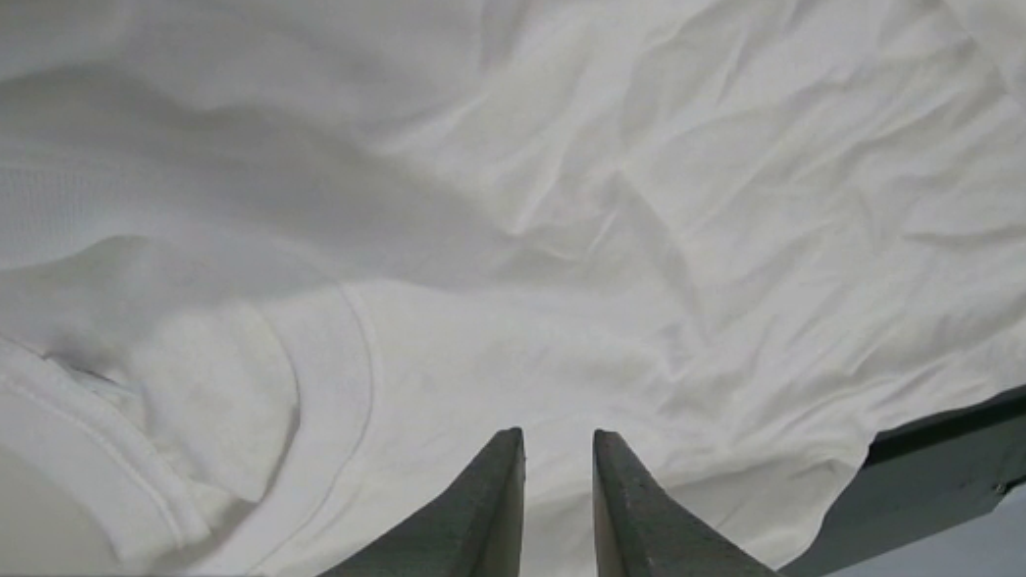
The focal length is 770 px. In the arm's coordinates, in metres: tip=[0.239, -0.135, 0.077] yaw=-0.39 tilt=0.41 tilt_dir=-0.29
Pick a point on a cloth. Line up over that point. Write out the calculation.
Cloth: pixel (683, 159)
Spot straight below the gripper: (454, 251)
Error right in the picture ≈ 0.061 m
Error up in the picture ≈ 0.011 m
Picture right, in the arm's axes = (cos(yaw), sin(yaw)) = (cos(-0.39), sin(-0.39)) = (0.925, -0.380)
Picture up, in the arm's axes = (-sin(yaw), cos(yaw)) = (0.380, 0.925)
Move = error right × picture right + error up × picture up = 0.061 × (0.925, -0.380) + 0.011 × (0.380, 0.925) = (0.061, -0.013) m
New position = tip + move = (0.239, -0.135) + (0.061, -0.013) = (0.300, -0.148) m
Distance to move = √(0.061² + (-0.013)²) = 0.062 m
Lined up before moving (within 0.02 m)? 0.062 ≥ 0.02, so no
